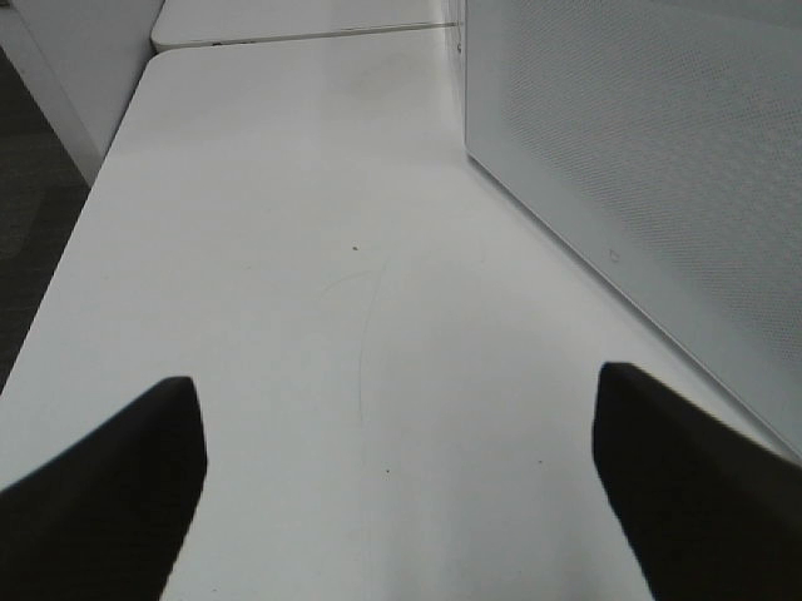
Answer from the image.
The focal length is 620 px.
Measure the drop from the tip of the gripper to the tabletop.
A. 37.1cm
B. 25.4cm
B
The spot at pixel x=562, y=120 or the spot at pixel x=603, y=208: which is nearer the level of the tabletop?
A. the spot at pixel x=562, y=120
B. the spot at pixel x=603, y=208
B
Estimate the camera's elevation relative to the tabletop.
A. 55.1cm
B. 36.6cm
B
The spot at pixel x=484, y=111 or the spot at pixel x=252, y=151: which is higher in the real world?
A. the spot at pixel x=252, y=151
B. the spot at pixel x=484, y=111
B
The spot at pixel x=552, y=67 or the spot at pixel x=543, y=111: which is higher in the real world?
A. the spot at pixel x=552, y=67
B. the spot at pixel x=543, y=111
A
